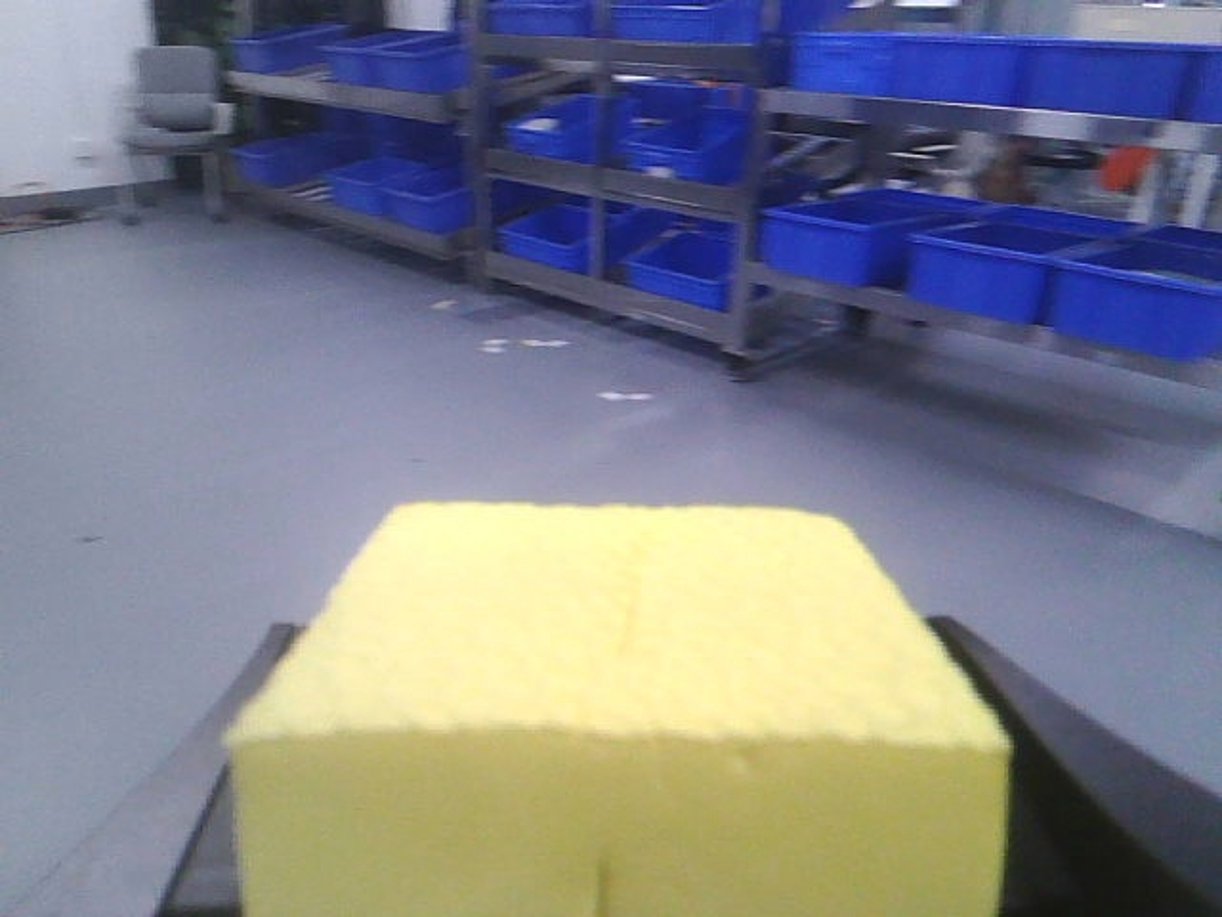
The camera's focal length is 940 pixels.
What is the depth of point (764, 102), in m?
2.558
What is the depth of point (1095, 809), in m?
0.082
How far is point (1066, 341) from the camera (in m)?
2.122
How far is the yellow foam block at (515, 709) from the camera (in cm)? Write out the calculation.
Real size ≈ 6.3 cm
Opposite edges: (243, 709), (991, 709)
Size in the image = 991 - 243 = 748 px
Distance from the camera = focal length · real size / size in the image = 940 · 6.3 / 748 = 7.9 cm
